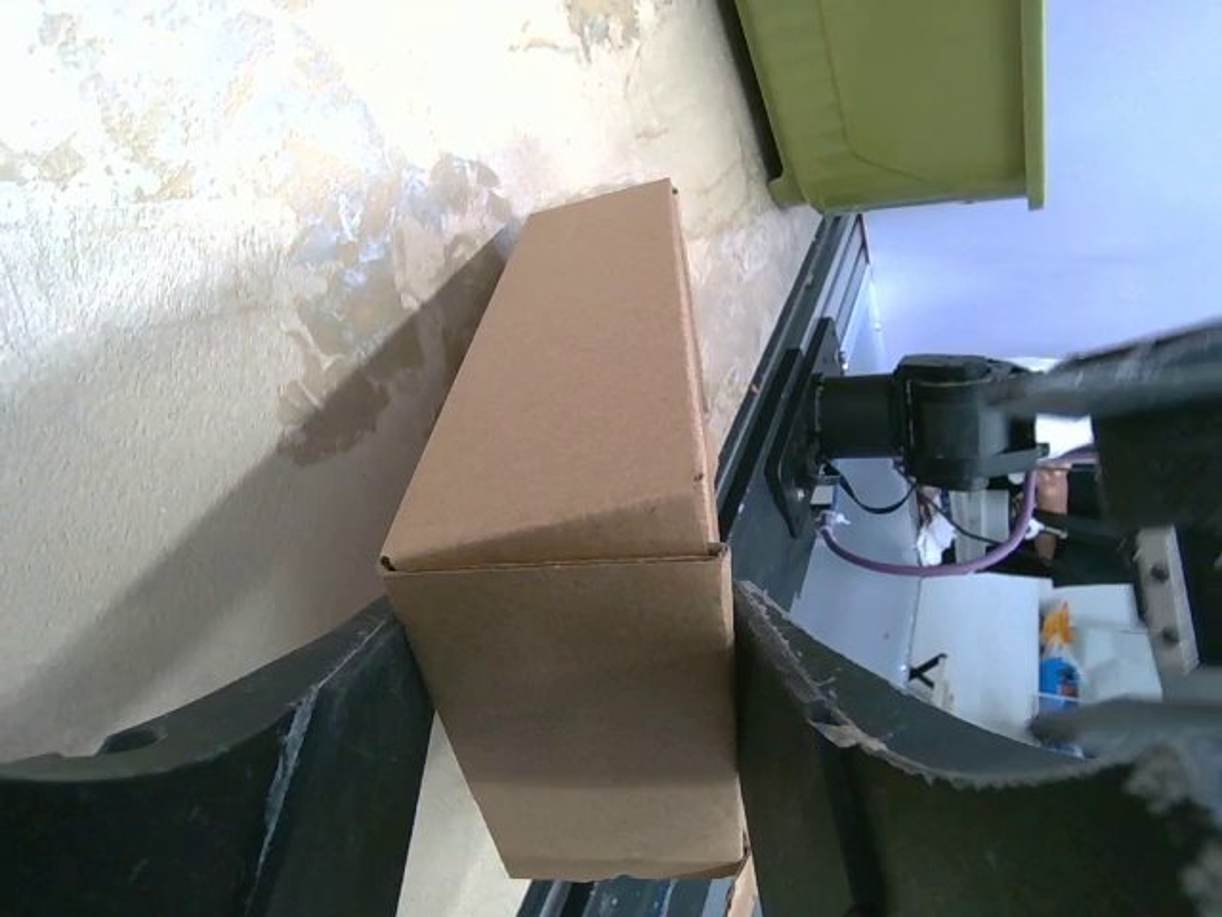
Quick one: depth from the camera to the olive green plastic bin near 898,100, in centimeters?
43 centimeters.
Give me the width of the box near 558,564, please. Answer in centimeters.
5 centimeters.
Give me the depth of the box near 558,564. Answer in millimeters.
107 millimeters.
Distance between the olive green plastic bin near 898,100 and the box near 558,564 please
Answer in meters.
0.43 meters.
